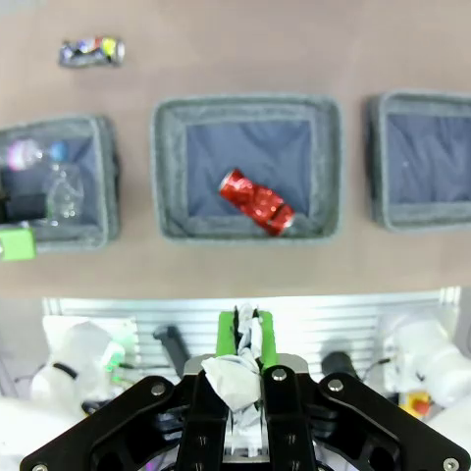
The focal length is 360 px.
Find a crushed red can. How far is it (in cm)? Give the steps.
Pixel: (256, 200)
Endpoints: (225, 175), (288, 226)
Apparent size = sqrt((288 - 225)^2 + (226 - 175)^2) = 81 px
Real size ≈ 12.6 cm
Depth = focal length * real size / apparent size = 360 * 12.6 / 81 = 56.0 cm
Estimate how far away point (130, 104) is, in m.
0.574
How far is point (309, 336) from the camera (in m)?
0.753
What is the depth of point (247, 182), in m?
0.553
